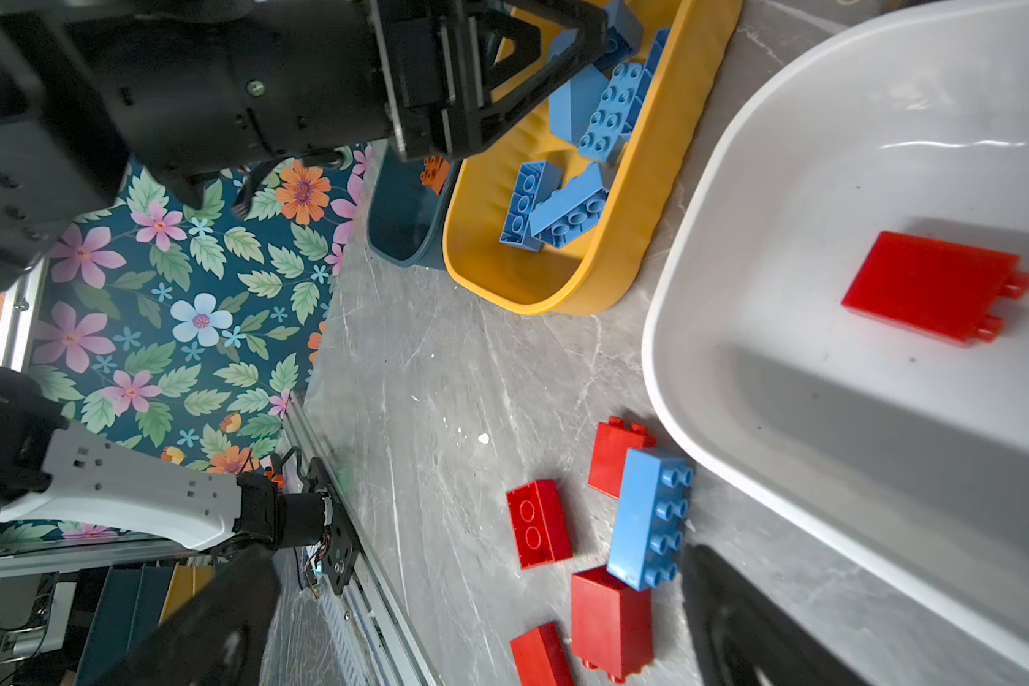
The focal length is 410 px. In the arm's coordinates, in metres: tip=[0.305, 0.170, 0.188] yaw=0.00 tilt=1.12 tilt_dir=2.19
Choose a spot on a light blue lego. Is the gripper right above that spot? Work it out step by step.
Light blue lego: pixel (657, 474)
Where the gripper would land: (747, 536)
Error right in the image ~ -0.025 m
Error up in the image ~ 0.027 m
Image right, in the arm's axes = (cos(yaw), sin(yaw)) = (cos(0.00), sin(0.00)) = (1.000, 0.000)
Image up, in the arm's axes = (-sin(yaw), cos(yaw)) = (0.000, 1.000)
Move = error right * image right + error up * image up = -0.025 * (1.000, 0.000) + 0.027 * (0.000, 1.000) = (-0.025, 0.027) m
New position = tip + move = (0.305, 0.170) + (-0.025, 0.027) = (0.280, 0.197) m
Distance to move = sqrt((-0.025)**2 + 0.027**2) = 0.037 m
Lined up (within 0.02 m)? 0.037 >= 0.02, so no
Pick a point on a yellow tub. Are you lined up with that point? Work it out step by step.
Yellow tub: pixel (576, 280)
Where the gripper would land: (747, 536)
Error right in the image ~ -0.036 m
Error up in the image ~ 0.121 m
Image right, in the arm's axes = (cos(yaw), sin(yaw)) = (cos(0.00), sin(0.00)) = (1.000, 0.000)
Image up, in the arm's axes = (-sin(yaw), cos(yaw)) = (0.000, 1.000)
Move = error right * image right + error up * image up = -0.036 * (1.000, 0.000) + 0.121 * (0.000, 1.000) = (-0.036, 0.121) m
New position = tip + move = (0.305, 0.170) + (-0.036, 0.121) = (0.269, 0.291) m
Distance to move = sqrt((-0.036)**2 + 0.121**2) = 0.126 m
Lined up (within 0.02 m)? 0.126 >= 0.02, so no
